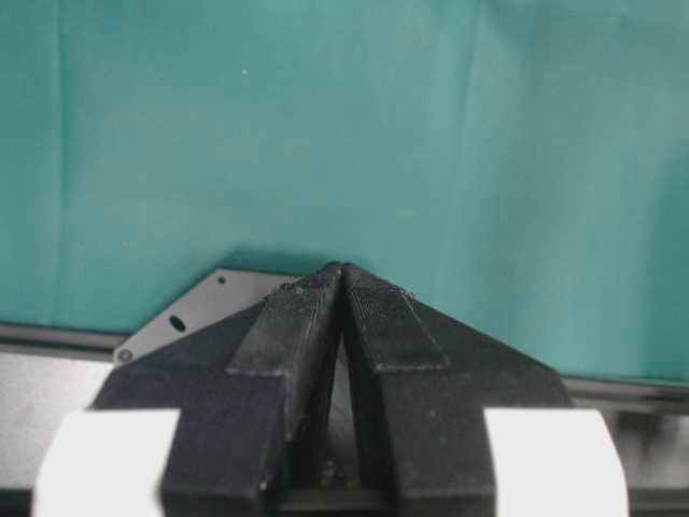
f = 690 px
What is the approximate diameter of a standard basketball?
A standard basketball is approximately 24 centimetres in diameter.
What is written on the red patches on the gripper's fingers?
The patches on the gripper's fingers are white rather than red, and no writing is visible on them.
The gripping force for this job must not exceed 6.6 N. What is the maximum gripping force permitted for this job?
The maximum permitted gripping force is 6.6 N.
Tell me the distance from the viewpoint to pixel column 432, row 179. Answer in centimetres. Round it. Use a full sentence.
Relative to the camera, pixel column 432, row 179 sits at a depth of 44 cm.
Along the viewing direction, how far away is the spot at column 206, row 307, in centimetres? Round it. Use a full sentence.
The spot at column 206, row 307 is at a depth of 44 cm.
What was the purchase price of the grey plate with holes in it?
The price of the plate cannot be determined from the photo.
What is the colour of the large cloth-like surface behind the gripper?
Teal green.
